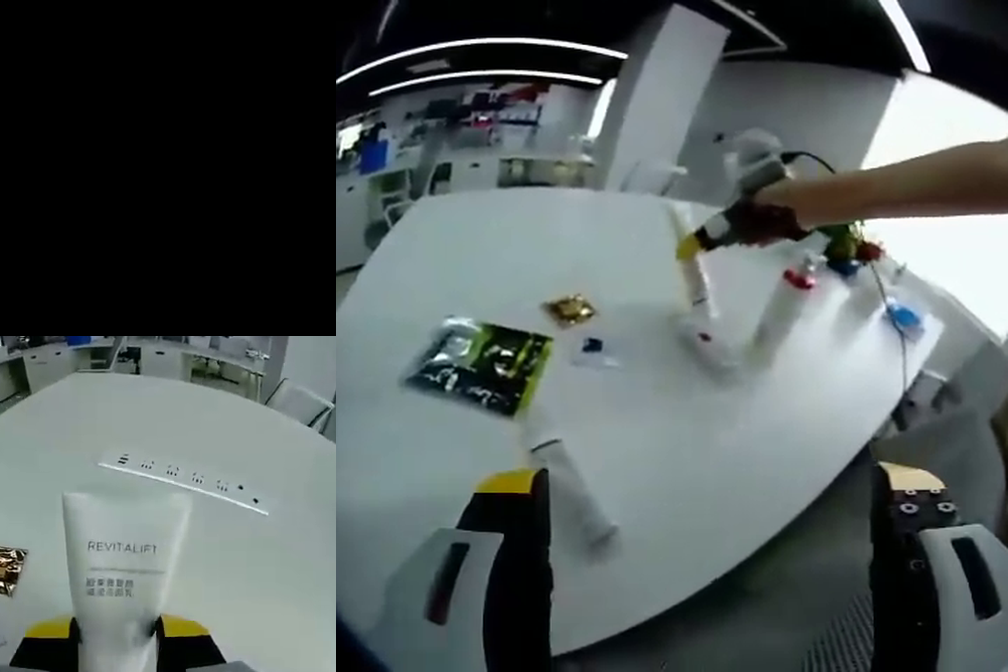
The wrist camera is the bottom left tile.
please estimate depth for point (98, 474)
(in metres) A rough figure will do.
0.32
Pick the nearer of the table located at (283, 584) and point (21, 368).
table located at (283, 584)
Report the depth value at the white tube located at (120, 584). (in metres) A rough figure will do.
0.09
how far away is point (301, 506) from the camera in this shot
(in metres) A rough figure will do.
0.35
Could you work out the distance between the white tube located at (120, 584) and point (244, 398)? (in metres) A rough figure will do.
0.85
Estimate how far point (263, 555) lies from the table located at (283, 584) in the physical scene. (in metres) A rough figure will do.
0.05
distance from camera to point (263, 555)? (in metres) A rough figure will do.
0.26
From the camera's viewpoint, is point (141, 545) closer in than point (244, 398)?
yes
